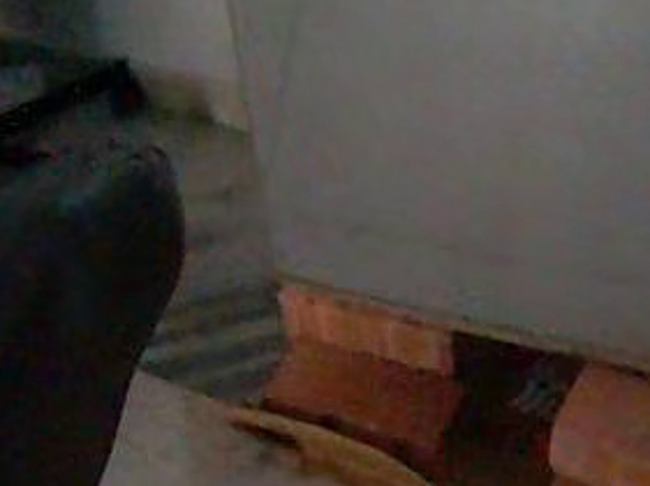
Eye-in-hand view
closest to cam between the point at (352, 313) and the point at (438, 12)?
the point at (438, 12)
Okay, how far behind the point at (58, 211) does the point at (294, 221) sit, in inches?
approx. 34.7 in
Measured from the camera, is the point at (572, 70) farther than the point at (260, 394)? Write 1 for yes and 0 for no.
0
